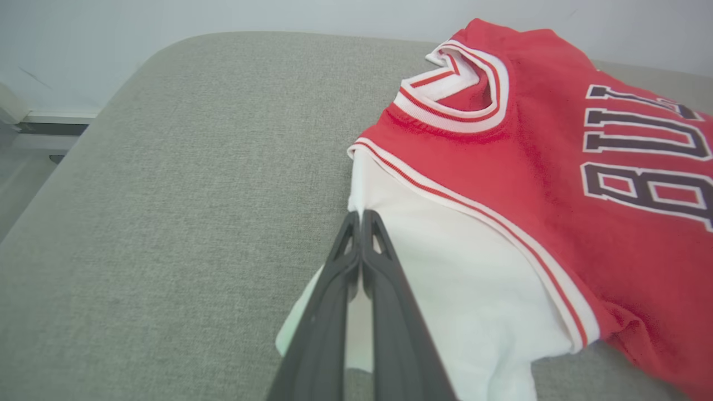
The 3D distance between the spot at x=360, y=128 and the white sleeve located at x=445, y=267 comes to thirteen centimetres.
Out of the white sleeve located at x=445, y=267 and the spot at x=186, y=74, the one further from the camera is the spot at x=186, y=74.
Between the spot at x=447, y=193 and the spot at x=360, y=128, the one more in the foreground is the spot at x=447, y=193.
In this image, the depth of the spot at x=518, y=281 is roughly fourteen centimetres.
From the viewpoint of this photo, the spot at x=501, y=140 is twenty centimetres away.
Measured from the camera, the spot at x=87, y=301 is fifteen centimetres away.
